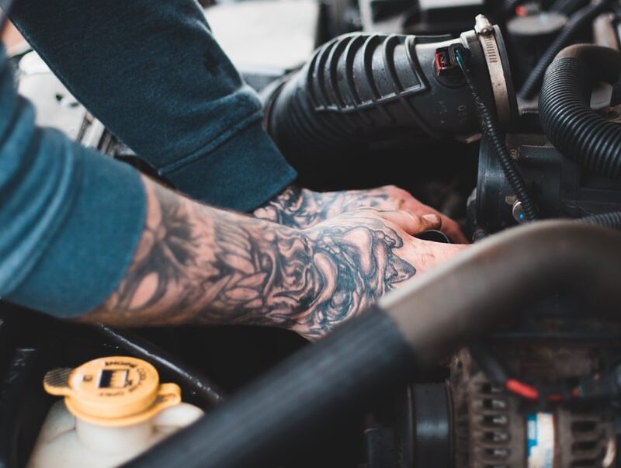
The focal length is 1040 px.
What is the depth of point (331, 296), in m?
0.771
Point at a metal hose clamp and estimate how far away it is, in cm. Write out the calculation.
Pixel: (494, 67)
Endpoints: (481, 15), (507, 123)
Size in the image = √((507 - 481)² + (123 - 15)²) = 111 px
Real size ≈ 9.0 cm
Depth = focal length · real size / size in the image = 1040 · 9.0 / 111 = 84.3 cm
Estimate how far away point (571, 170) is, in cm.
79.0
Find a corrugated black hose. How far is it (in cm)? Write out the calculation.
Pixel: (501, 147)
Endpoints: (456, 51), (533, 220)
Size in the image = √((533 - 456)² + (220 - 51)²) = 186 px
Real size ≈ 14.0 cm
Depth = focal length · real size / size in the image = 1040 · 14.0 / 186 = 78.3 cm
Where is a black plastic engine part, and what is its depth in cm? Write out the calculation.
Pixel: (384, 93)
Endpoints: (265, 116), (508, 70)
Size in the image = √((508 - 265)² + (116 - 70)²) = 247 px
Real size ≈ 22.1 cm
Depth = focal length · real size / size in the image = 1040 · 22.1 / 247 = 93.1 cm
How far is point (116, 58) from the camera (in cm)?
88.1
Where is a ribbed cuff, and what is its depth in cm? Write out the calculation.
Pixel: (88, 241)
Endpoints: (50, 313), (129, 167)
Size in the image = √((129 - 50)² + (313 - 167)²) = 166 px
Real size ≈ 10.0 cm
Depth = focal length · real size / size in the image = 1040 · 10.0 / 166 = 62.7 cm
